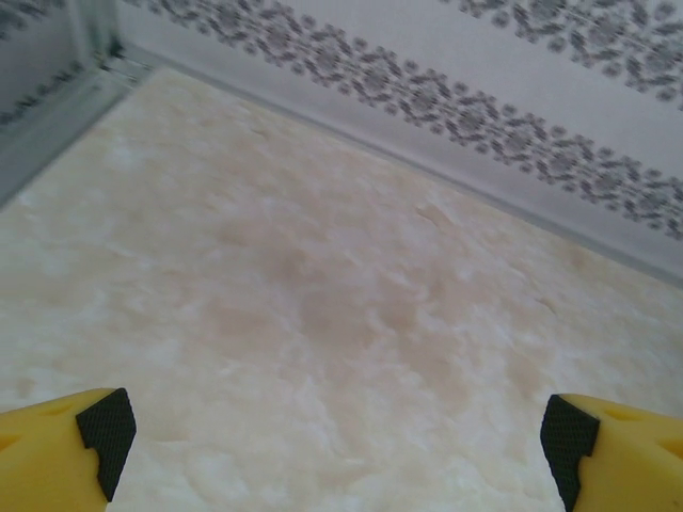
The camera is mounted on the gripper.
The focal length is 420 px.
Camera distance of the spot at pixel (241, 340)? Answer in m. Digits only. 0.341
Which is the more faraway one, the spot at pixel (62, 480) or the spot at pixel (70, 63)? spot at pixel (70, 63)
What's the depth to the spot at pixel (478, 134)? Answer in m. Digits only. 0.489
Find the depth of the spot at pixel (462, 284). Answer in m. Digits only. 0.436
